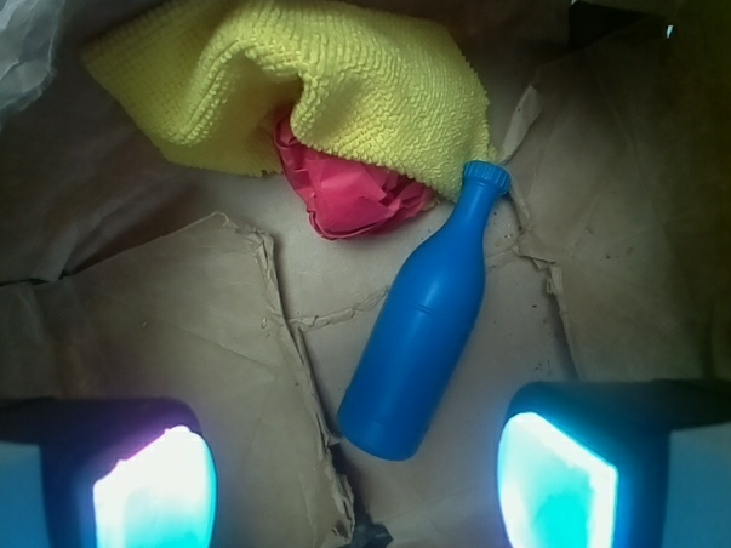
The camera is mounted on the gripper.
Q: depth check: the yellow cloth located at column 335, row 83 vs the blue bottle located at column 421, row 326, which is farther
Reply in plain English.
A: The blue bottle.
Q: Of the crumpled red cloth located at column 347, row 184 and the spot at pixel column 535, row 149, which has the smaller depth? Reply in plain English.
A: It looks like the crumpled red cloth located at column 347, row 184 is nearer.
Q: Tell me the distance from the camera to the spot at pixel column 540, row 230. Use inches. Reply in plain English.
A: 6.6 in from the camera.
